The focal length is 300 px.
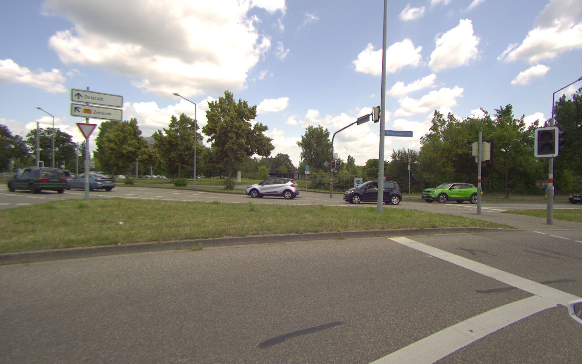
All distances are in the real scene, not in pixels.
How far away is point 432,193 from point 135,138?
132 feet

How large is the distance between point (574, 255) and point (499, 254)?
1.48 m

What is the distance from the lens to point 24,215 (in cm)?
759

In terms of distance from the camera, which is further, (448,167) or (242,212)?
(448,167)

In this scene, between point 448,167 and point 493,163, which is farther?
point 493,163

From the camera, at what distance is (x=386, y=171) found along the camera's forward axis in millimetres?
32632

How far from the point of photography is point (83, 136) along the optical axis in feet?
44.4

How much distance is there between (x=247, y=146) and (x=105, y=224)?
28770mm

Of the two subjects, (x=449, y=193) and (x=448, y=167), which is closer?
(x=449, y=193)

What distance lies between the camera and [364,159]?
34.9m

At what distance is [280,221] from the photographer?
24.5ft

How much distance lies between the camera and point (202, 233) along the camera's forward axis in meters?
6.08

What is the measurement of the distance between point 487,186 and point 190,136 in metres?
34.7

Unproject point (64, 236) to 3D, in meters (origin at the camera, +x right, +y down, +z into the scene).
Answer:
(-4.08, 0.90, 5.33)

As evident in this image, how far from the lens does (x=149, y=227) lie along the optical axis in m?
6.11

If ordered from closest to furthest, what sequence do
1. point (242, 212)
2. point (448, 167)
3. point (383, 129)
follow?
point (242, 212), point (383, 129), point (448, 167)

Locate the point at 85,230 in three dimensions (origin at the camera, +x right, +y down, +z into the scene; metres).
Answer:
(-4.07, 0.87, 5.84)

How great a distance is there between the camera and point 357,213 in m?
9.05

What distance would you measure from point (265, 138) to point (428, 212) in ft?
76.4

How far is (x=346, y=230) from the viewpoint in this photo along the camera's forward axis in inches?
289

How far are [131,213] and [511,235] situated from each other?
9.86 meters

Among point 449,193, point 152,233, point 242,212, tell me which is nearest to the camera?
point 152,233

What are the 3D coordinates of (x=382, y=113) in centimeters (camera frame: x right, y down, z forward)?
(317, -243, 1067)
